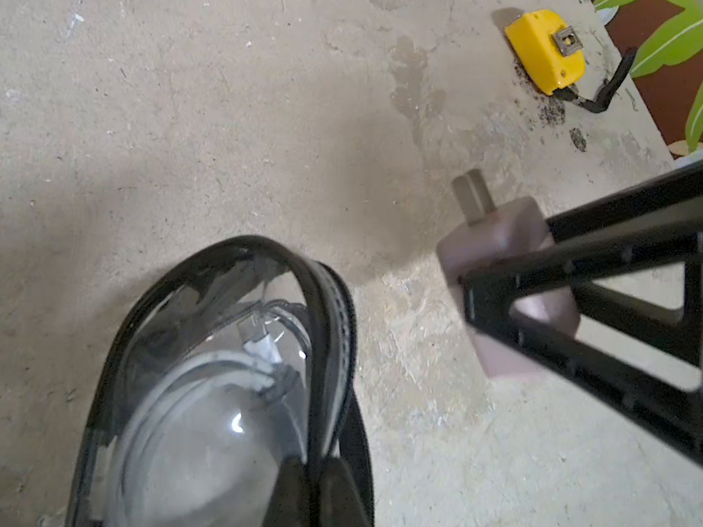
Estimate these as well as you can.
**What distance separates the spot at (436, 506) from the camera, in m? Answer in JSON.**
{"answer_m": 0.235}

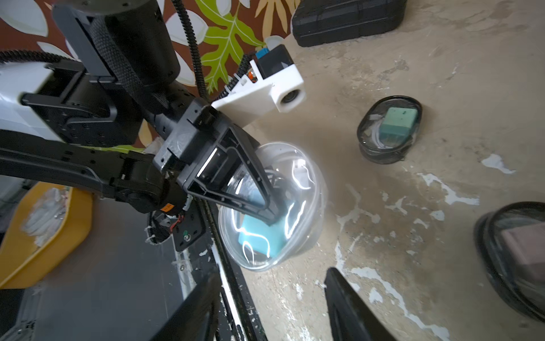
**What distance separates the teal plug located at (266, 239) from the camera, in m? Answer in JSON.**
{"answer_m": 0.156}

